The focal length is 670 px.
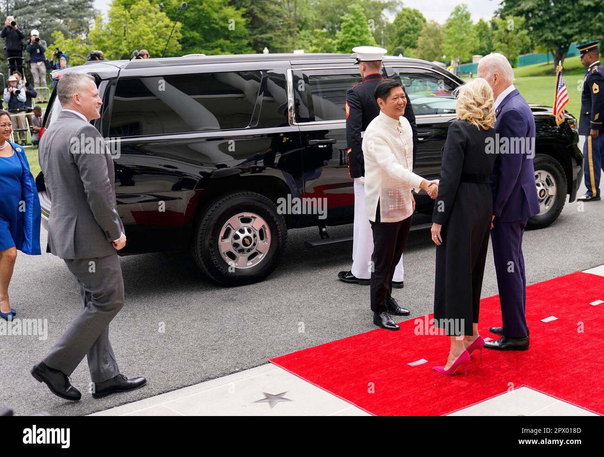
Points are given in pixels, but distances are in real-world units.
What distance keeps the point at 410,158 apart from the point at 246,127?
1766 mm

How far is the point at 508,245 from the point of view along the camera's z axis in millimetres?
4855

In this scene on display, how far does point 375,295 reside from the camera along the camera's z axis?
5.59 metres

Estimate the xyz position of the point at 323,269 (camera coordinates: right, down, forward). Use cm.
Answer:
(23, 44, 729)

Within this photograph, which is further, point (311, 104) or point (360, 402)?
point (311, 104)

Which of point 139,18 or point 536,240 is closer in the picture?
point 536,240

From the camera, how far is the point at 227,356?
16.7ft

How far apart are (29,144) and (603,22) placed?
57.2 meters

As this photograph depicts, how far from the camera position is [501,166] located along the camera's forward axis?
183 inches

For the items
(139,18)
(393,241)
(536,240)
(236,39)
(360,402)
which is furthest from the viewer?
(236,39)

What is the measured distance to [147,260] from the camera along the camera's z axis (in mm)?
7898

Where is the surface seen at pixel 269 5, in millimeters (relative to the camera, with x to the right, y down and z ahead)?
(-3112, -21435, 64500)

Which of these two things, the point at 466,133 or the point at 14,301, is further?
the point at 14,301

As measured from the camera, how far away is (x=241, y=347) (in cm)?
525

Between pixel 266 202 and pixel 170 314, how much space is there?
4.75 ft

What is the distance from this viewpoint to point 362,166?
20.3 ft

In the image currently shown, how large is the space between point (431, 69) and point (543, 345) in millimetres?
3839

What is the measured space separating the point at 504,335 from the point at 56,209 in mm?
3297

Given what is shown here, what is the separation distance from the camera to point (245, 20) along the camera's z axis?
6078 centimetres

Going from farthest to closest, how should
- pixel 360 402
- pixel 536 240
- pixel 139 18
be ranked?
pixel 139 18, pixel 536 240, pixel 360 402

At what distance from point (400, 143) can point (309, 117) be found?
1.68 metres

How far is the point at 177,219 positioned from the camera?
624 cm
